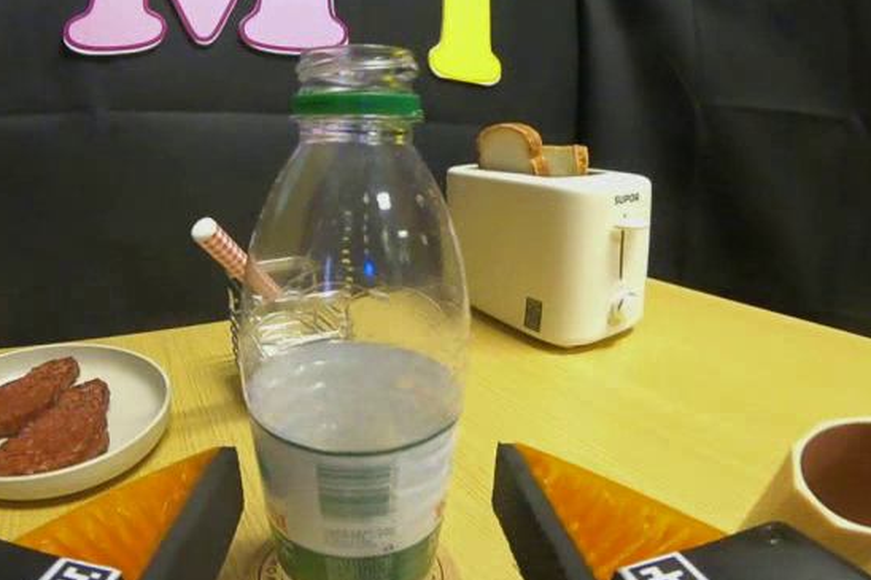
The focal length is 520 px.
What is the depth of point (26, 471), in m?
0.211
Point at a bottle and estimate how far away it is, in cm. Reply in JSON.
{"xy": [353, 347], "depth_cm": 11.4}
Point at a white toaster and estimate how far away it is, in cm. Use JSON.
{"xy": [550, 232], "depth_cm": 40.9}
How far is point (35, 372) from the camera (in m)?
0.330
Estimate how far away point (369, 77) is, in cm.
11.5
